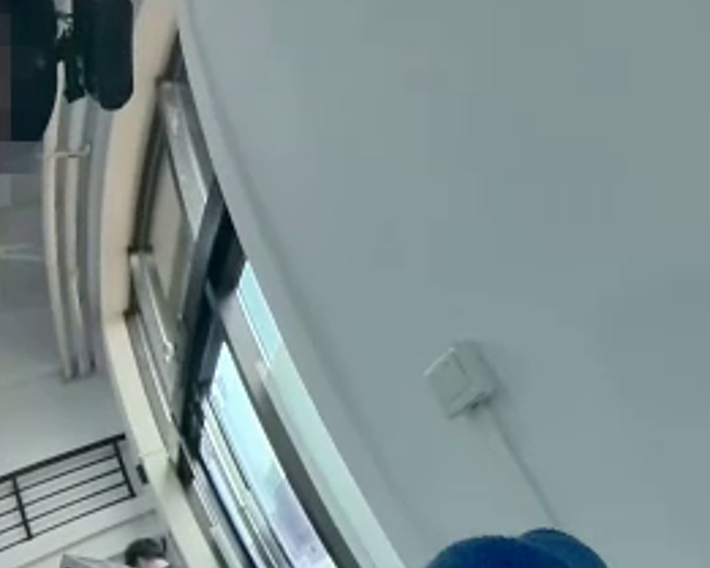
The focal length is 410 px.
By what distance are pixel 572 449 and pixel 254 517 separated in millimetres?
2230

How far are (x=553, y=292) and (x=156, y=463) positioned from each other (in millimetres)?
4167

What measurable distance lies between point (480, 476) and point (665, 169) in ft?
1.56

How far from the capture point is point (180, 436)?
121.88 inches

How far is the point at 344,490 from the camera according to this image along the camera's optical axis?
4.841ft

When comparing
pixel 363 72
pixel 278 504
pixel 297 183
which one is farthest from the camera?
pixel 278 504

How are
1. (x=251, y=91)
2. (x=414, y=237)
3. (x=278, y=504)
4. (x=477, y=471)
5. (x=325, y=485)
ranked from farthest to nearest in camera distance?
(x=278, y=504) > (x=325, y=485) > (x=251, y=91) > (x=414, y=237) > (x=477, y=471)

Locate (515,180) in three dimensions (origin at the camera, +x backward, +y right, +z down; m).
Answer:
(-0.499, 0.186, -0.136)

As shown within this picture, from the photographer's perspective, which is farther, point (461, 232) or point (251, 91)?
point (251, 91)

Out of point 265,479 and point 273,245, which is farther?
point 265,479

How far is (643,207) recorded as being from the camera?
0.36 metres

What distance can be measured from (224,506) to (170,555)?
2366mm

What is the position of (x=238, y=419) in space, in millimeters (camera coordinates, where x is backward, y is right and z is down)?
(-2235, -651, 678)

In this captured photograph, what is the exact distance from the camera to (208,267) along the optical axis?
209.2 centimetres

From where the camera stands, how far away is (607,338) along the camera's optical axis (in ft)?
1.27

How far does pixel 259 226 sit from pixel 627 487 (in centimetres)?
94.0

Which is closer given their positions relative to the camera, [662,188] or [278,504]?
[662,188]

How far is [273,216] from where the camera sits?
1.01 meters

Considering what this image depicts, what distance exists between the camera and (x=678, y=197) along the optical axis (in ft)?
1.09

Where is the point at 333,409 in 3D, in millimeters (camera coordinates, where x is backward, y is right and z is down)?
(-810, -51, 237)

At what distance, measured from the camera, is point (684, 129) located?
33.1 centimetres

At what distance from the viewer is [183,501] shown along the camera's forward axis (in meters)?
3.54

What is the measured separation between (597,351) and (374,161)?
483 mm
